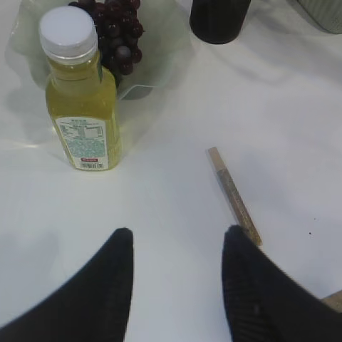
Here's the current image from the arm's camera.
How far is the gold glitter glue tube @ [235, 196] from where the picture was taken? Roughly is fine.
Around 0.42 meters
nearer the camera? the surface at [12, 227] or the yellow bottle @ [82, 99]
The yellow bottle @ [82, 99]
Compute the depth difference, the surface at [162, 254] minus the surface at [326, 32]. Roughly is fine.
Around -0.15 meters
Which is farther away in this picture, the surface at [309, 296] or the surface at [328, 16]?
The surface at [328, 16]
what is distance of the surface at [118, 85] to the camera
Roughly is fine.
Around 0.43 meters
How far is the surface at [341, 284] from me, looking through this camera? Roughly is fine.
Around 0.40 meters
